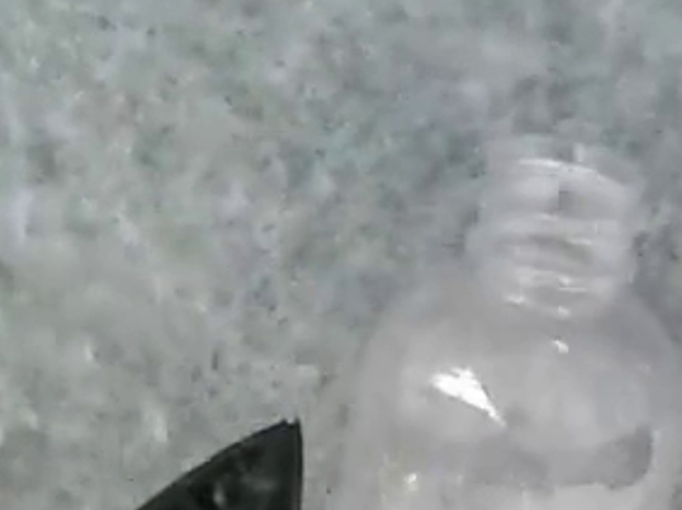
Estimate the distance between the camera and point 504,119. (in inches) Just the number. Answer: 6
camera to point 15,230 distance pls
(in inches) Just the number. Answer: 6
please estimate depth for point 521,119
(in inches) Just the number. Answer: 6
Give me the depth of point 119,95. (in inches) Just the number. Answer: 6
